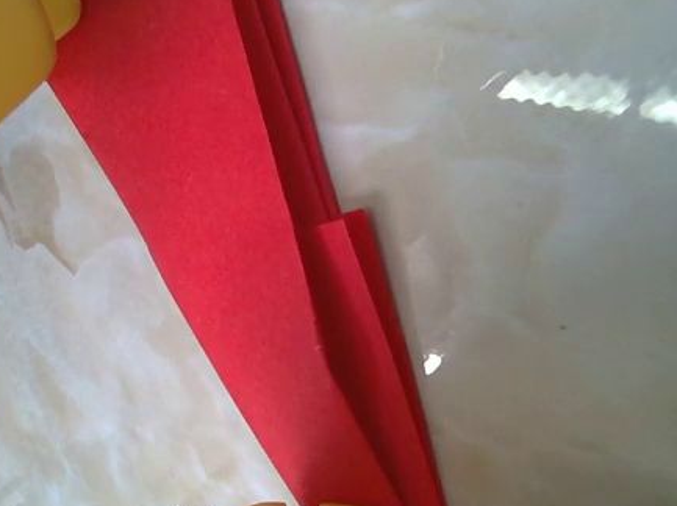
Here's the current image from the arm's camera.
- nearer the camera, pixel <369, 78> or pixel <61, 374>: pixel <369, 78>
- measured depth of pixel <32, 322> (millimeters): 155
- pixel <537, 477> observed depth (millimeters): 64
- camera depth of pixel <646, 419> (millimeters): 55
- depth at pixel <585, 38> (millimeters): 53
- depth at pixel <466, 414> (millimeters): 68
